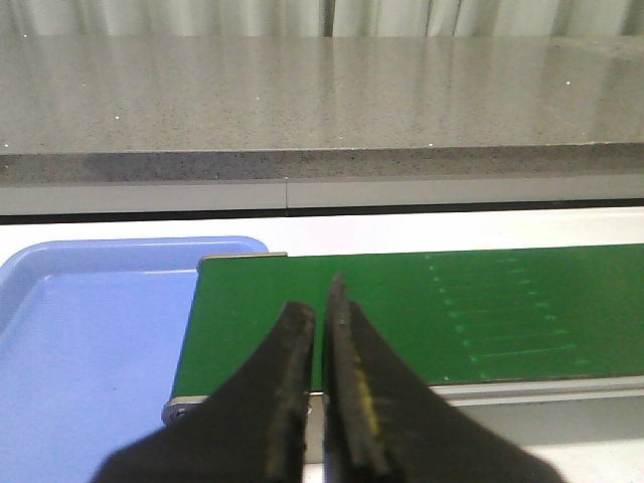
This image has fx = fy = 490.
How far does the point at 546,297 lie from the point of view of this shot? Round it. ~0.40 m
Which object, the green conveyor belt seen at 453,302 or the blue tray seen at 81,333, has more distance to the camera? the blue tray
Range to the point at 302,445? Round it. ~0.08 m
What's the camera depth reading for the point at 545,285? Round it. ~0.41 m
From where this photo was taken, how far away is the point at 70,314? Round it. ~0.48 m
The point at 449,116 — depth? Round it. ~0.68 m
